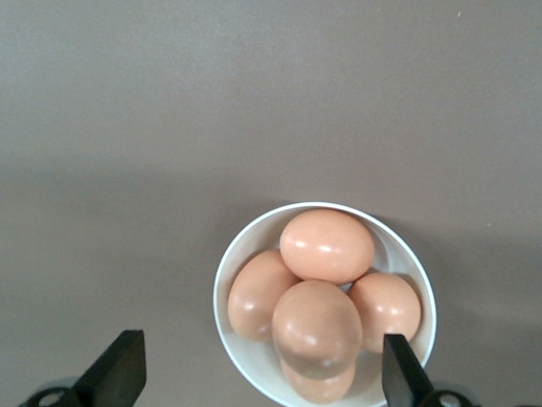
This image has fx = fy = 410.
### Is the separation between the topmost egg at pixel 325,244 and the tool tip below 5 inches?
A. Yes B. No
A

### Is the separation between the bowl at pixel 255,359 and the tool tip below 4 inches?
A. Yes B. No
A

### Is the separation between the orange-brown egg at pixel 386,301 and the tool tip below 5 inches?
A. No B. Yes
B

